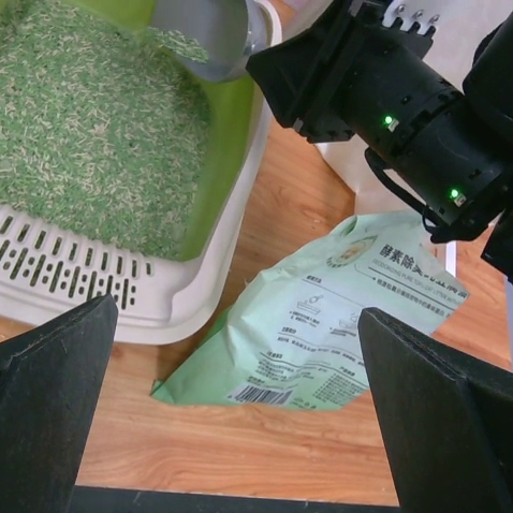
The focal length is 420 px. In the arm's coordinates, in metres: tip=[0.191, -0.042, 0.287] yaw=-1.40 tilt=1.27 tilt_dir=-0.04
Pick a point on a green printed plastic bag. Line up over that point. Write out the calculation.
Green printed plastic bag: at (282, 348)
Spot straight below the gripper: (67, 364)
Error right in the picture: about 0.156 m
Error up in the picture: about 0.018 m
Picture right, in the arm's axes = (cos(yaw), sin(yaw)) = (cos(-1.40), sin(-1.40)) = (0.170, -0.985)
Picture up, in the arm's axes = (-sin(yaw), cos(yaw)) = (0.985, 0.170)
Move = error right * picture right + error up * picture up = 0.156 * (0.170, -0.985) + 0.018 * (0.985, 0.170) = (0.044, -0.151) m
New position = tip + move = (0.191, -0.042) + (0.044, -0.151) = (0.235, -0.193) m
Distance to move = sqrt(0.044^2 + (-0.151)^2) = 0.157 m
Lined up before the move (within 0.02 m)? 0.157 >= 0.02, so no
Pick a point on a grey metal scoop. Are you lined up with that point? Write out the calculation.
Grey metal scoop: at (228, 27)
Spot straight below the gripper: (67, 364)
Error right in the picture: about 0.055 m
Error up in the picture: about 0.274 m
Picture right, in the arm's axes = (cos(yaw), sin(yaw)) = (cos(-1.40), sin(-1.40)) = (0.170, -0.985)
Picture up, in the arm's axes = (-sin(yaw), cos(yaw)) = (0.985, 0.170)
Move = error right * picture right + error up * picture up = 0.055 * (0.170, -0.985) + 0.274 * (0.985, 0.170) = (0.279, -0.008) m
New position = tip + move = (0.191, -0.042) + (0.279, -0.008) = (0.470, -0.050) m
Distance to move = sqrt(0.279^2 + (-0.008)^2) = 0.279 m
Lined up (within 0.02 m)? 0.279 >= 0.02, so no
